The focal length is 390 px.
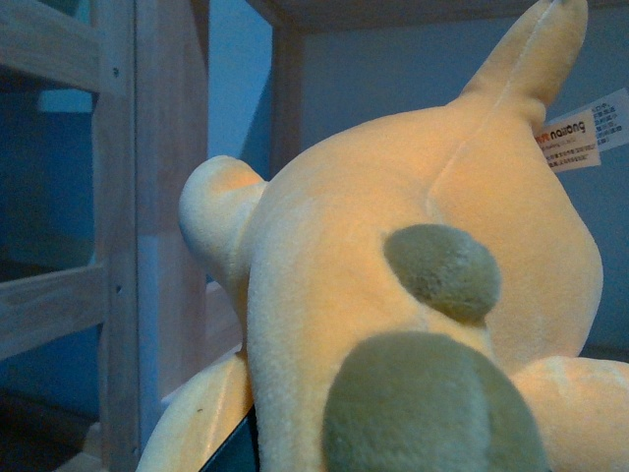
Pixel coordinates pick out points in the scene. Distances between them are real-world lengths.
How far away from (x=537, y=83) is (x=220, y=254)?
141 mm

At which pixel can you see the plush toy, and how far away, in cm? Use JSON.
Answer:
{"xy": [413, 294], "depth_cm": 6.7}

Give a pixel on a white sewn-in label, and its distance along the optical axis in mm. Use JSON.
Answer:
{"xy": [581, 133], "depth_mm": 163}

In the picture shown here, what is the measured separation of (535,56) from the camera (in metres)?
0.155

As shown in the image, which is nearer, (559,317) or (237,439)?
(237,439)

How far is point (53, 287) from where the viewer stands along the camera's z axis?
50.7 cm

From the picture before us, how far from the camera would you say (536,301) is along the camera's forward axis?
11.0 cm

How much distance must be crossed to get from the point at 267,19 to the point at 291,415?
1.719ft

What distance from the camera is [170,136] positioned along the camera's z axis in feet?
0.965

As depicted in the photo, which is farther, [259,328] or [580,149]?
[580,149]

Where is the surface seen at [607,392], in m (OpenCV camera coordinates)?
(0.073, 0.038, 0.096)

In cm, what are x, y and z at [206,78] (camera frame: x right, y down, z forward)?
(-9.1, -13.7, 32.9)

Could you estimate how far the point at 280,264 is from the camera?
77mm

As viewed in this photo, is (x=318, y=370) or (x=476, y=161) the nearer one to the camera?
(x=318, y=370)

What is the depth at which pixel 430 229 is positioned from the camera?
0.235 feet

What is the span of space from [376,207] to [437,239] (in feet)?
0.053

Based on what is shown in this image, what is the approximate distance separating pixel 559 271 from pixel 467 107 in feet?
0.228

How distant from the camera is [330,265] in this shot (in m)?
0.070

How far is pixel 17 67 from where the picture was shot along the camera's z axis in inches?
17.03
